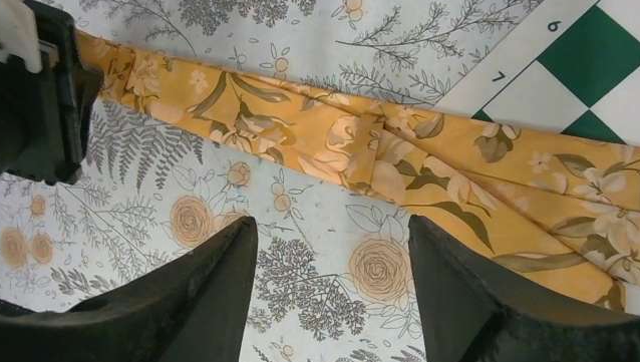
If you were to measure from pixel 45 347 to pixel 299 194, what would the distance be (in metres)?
0.243

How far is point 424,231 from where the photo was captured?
0.417ft

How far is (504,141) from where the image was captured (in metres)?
0.212

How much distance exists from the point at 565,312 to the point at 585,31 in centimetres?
19.9

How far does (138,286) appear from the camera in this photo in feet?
0.294

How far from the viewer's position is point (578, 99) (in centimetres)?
21.6

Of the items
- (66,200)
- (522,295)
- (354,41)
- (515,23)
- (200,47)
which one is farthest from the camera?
(66,200)

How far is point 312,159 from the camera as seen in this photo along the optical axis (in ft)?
0.906

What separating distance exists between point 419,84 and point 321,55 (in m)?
0.066

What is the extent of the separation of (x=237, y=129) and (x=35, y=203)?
0.232 m

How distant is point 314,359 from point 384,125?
0.165 meters

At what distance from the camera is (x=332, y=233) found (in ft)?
0.920

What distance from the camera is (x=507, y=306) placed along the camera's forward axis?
2.85 inches

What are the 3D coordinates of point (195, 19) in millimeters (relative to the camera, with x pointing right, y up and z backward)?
(-90, 117, -313)

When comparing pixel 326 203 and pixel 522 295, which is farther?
pixel 326 203

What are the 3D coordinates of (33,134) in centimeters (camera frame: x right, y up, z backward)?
(-13.8, 2.2, -21.2)

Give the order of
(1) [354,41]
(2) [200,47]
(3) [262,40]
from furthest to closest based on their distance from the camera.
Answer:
(2) [200,47], (3) [262,40], (1) [354,41]

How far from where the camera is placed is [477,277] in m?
0.090

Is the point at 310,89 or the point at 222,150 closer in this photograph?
the point at 310,89

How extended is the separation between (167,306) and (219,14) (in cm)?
27.0

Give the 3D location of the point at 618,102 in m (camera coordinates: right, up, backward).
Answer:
(0.149, 0.039, -0.209)

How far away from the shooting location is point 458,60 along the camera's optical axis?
0.240 metres

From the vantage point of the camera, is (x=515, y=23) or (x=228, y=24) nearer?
(x=515, y=23)
